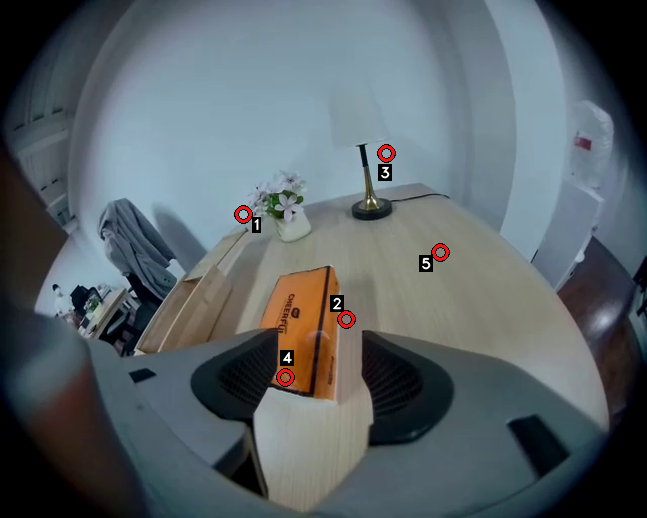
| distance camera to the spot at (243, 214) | 30.7 inches |
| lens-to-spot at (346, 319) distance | 8.8 inches |
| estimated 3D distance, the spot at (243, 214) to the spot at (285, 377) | 33.4 inches |
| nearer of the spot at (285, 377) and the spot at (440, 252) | the spot at (285, 377) |
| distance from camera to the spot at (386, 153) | 22.3 inches |
